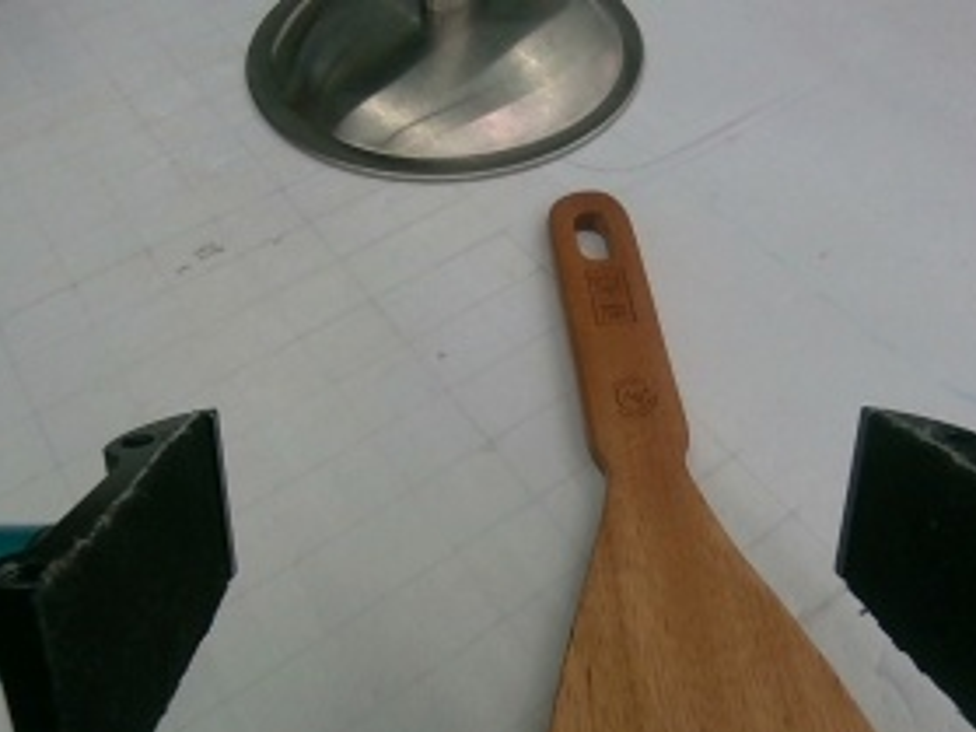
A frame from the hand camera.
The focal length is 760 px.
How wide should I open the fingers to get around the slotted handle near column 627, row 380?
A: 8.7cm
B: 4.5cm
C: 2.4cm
C: 2.4cm
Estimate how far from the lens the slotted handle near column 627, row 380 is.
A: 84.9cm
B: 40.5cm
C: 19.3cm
C: 19.3cm
